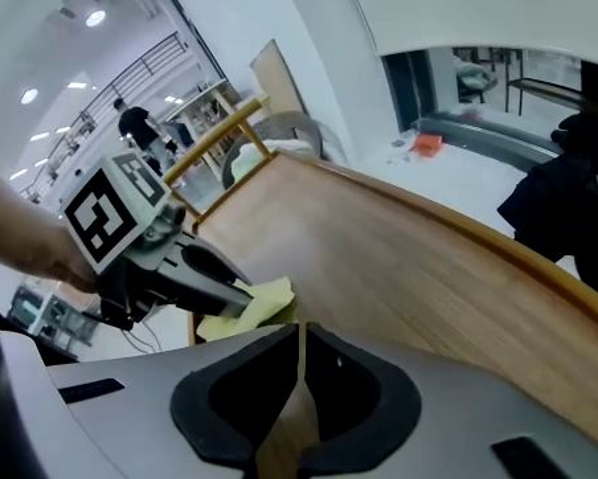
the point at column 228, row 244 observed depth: 32.9 centimetres
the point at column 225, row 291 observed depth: 17.7 centimetres
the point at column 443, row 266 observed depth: 13.7 centimetres
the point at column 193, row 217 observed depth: 46.4 centimetres
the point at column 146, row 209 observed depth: 12.5 centimetres
